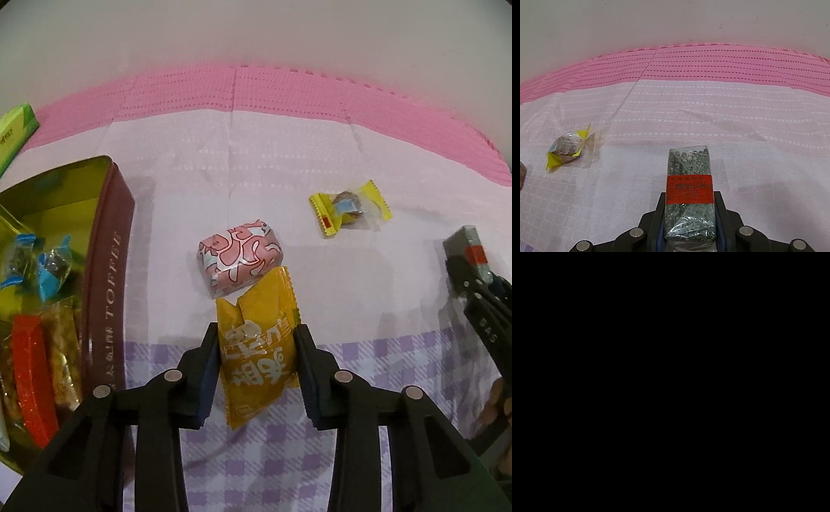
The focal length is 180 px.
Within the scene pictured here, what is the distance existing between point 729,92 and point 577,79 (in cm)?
28.6

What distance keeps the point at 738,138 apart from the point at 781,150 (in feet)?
0.144

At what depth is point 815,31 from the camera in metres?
0.281

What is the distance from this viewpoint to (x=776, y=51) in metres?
0.312

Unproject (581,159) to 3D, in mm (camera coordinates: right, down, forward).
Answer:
(-96, 31, 165)

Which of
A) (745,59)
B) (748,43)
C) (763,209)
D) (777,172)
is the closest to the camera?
(763,209)

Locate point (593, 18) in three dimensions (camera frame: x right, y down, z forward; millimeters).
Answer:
(-189, -251, 331)

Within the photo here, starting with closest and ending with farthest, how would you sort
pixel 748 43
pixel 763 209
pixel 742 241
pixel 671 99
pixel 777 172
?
pixel 742 241, pixel 763 209, pixel 777 172, pixel 671 99, pixel 748 43

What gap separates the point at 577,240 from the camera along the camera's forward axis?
0.340 ft

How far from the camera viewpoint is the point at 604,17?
0.330 meters

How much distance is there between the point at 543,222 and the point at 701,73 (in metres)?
0.278

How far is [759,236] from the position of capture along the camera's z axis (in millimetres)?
63

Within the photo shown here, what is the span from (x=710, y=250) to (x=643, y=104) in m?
0.176

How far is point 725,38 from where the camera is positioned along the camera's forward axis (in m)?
0.345

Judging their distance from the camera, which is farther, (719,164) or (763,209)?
(719,164)

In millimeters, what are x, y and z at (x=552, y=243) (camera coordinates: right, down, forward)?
(-107, 92, 100)

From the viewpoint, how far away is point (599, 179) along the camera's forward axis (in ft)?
0.475

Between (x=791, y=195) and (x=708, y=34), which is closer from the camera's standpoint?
(x=791, y=195)

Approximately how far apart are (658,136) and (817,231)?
16.5cm

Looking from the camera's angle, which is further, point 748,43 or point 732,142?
point 748,43

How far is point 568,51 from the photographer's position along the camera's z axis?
0.382 m

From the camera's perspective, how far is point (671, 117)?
7.65 inches

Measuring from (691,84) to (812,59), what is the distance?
0.291 metres
